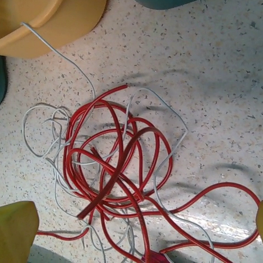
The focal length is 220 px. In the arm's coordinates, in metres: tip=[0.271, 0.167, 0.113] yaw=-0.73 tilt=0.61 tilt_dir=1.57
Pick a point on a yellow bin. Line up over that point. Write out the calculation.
Yellow bin: at (47, 21)
Going straight down, the gripper lands at: (197, 168)
Offset right in the picture ≈ -0.100 m
Offset up in the picture ≈ 0.118 m
Picture right, in the arm's axes = (cos(yaw), sin(yaw)) = (cos(-0.73), sin(-0.73)) = (0.745, -0.667)
Picture up, in the arm's axes = (-sin(yaw), cos(yaw)) = (0.667, 0.745)
Move = offset right × picture right + offset up × picture up = -0.100 × (0.745, -0.667) + 0.118 × (0.667, 0.745) = (0.004, 0.155) m
Goal = tip + move = (0.271, 0.167) + (0.004, 0.155) = (0.275, 0.322) m
Distance to move = √(0.004² + 0.155²) = 0.155 m
Lined up already (within 0.02 m)? 0.155 ≥ 0.02, so no
